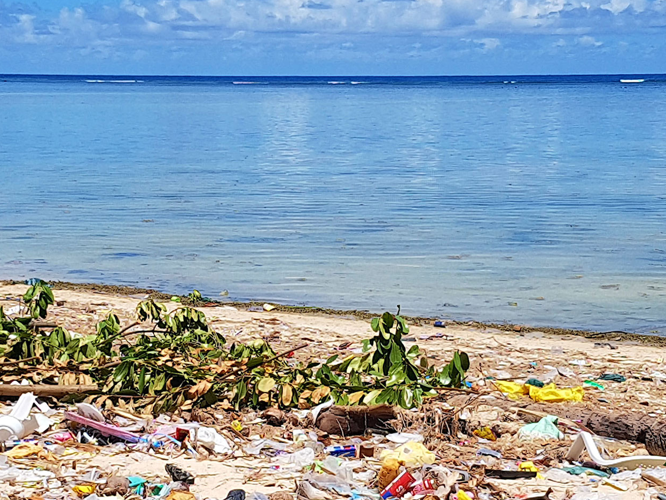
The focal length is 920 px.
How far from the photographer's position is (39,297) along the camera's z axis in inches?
231

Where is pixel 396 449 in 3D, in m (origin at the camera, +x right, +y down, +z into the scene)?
(0.30, 0.95, 4.37)

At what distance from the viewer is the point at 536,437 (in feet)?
15.1

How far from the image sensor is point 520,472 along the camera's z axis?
4.12 meters

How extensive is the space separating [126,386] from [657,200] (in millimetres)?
12353

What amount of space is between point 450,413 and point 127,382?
1.78m

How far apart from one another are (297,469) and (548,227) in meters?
9.49

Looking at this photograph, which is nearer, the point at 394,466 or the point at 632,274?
the point at 394,466

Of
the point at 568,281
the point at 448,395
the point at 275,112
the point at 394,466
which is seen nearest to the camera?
the point at 394,466

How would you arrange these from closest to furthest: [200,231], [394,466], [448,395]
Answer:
[394,466], [448,395], [200,231]

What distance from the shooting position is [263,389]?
4992 mm

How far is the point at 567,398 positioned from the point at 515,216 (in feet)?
28.4

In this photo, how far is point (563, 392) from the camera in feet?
18.0

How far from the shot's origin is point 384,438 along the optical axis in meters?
4.60

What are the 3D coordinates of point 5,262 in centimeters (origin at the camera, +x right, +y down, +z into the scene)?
(-391, 15, 1084)

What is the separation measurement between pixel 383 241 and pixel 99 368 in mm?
6933

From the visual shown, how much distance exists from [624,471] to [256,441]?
68.3 inches

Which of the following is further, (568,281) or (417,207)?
(417,207)

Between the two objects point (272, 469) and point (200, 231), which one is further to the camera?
point (200, 231)

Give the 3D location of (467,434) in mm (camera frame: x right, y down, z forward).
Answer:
(683, 937, 4690)

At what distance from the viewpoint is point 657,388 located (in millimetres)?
5910

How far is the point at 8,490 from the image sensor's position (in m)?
3.82

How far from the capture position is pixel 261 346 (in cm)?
535
